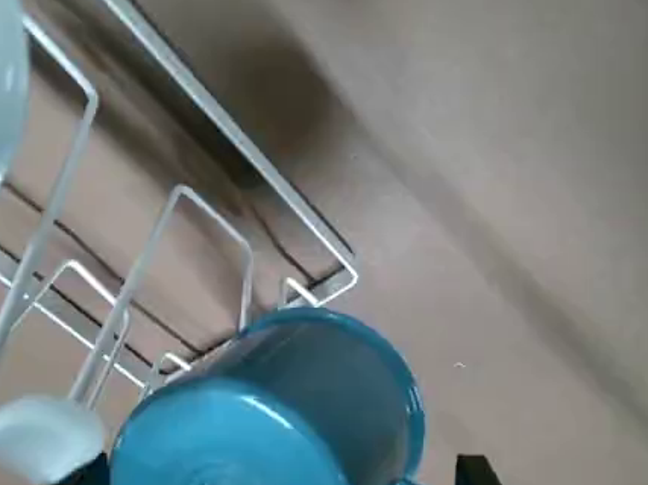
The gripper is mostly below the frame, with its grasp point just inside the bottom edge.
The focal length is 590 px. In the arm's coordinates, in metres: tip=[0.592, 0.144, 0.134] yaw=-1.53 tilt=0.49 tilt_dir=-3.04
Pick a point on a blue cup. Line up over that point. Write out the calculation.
Blue cup: at (261, 469)
Spot straight below the gripper: (285, 464)
Gap right in the image: about -0.004 m
Gap up in the image: about 0.019 m
Image right, in the arm's axes = (cos(yaw), sin(yaw)) = (cos(-1.53), sin(-1.53)) = (0.041, -0.999)
Image up, in the arm's axes = (-sin(yaw), cos(yaw)) = (0.999, 0.041)
Move = gap right * image right + gap up * image up = -0.004 * (0.041, -0.999) + 0.019 * (0.999, 0.041) = (0.019, 0.005) m
New position = tip + move = (0.592, 0.144) + (0.019, 0.005) = (0.611, 0.149) m
Length of the move = sqrt(0.019^2 + 0.005^2) = 0.01965 m
Lined up already (within 0.02 m)? 0.01965 < 0.02, so yes
